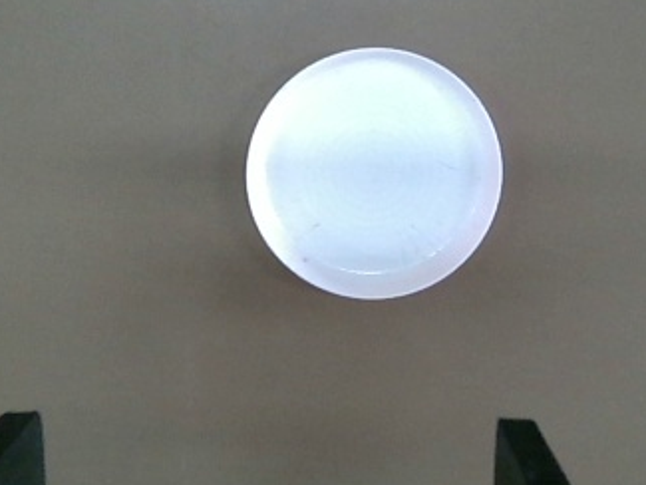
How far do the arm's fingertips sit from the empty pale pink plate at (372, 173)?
approx. 41.6 centimetres

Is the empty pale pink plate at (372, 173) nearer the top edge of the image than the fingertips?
yes

